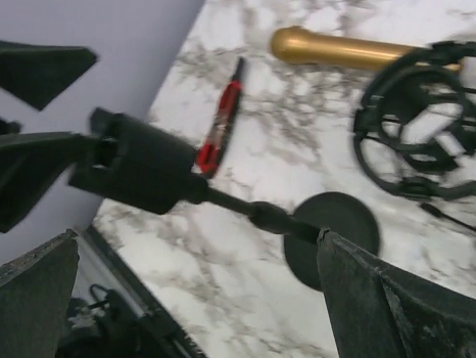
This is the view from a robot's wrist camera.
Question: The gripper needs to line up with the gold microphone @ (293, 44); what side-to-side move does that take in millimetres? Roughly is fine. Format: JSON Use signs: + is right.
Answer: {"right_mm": 109}

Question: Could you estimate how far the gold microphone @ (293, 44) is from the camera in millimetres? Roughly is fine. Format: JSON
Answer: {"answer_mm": 499}

